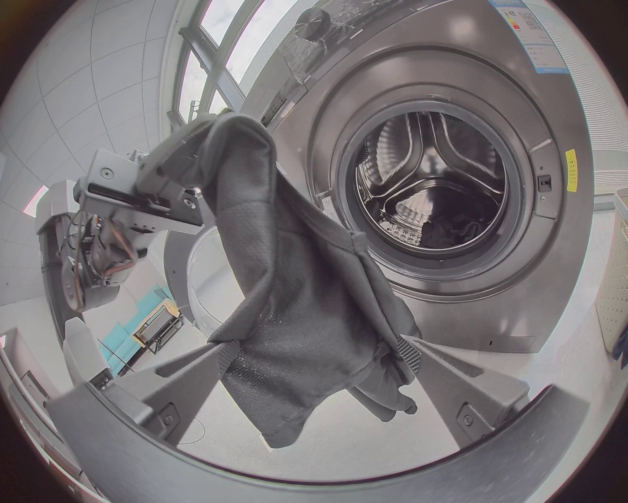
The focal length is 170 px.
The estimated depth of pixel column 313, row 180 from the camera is 35.3 centimetres.
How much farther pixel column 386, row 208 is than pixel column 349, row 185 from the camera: 27.3 centimetres.
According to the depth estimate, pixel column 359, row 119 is 21.6 centimetres from the camera.
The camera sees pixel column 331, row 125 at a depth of 24.8 centimetres.
